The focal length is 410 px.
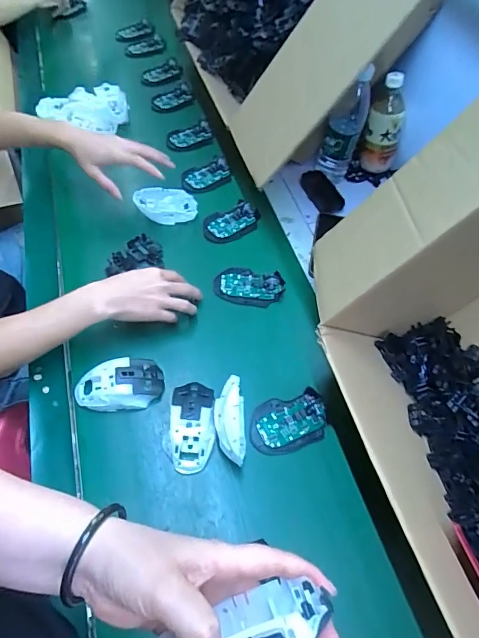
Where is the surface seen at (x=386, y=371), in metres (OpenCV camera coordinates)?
(0.201, 0.072, 0.565)

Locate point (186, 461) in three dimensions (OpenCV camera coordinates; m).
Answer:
(-0.067, 0.179, 0.519)

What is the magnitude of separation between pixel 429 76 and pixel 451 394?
0.60 metres

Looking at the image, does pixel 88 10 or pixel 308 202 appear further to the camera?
pixel 88 10

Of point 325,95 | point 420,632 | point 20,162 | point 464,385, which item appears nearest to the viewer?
point 420,632

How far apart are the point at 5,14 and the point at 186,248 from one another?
2.803ft

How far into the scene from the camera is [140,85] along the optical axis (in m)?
1.02

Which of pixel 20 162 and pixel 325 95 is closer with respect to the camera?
pixel 325 95

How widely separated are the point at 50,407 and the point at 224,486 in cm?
25.3

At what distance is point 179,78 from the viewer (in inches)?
40.62

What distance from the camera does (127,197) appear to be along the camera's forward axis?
746 millimetres

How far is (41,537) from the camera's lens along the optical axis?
10.02 inches

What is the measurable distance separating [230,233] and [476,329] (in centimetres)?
42.9

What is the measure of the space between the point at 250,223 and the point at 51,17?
1.01 meters

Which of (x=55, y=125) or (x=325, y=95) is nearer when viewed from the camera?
(x=325, y=95)

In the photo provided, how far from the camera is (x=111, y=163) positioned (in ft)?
2.33

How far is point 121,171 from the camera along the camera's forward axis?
0.73 metres

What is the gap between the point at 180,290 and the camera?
617mm

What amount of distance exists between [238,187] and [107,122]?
31.4cm

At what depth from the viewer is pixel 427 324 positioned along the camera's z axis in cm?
59.7

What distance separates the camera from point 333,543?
50.9 centimetres

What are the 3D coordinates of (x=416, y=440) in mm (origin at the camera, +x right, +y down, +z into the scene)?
(220, 151, 514)

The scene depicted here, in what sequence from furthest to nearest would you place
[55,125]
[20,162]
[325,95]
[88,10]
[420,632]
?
[88,10] > [20,162] > [55,125] > [325,95] > [420,632]
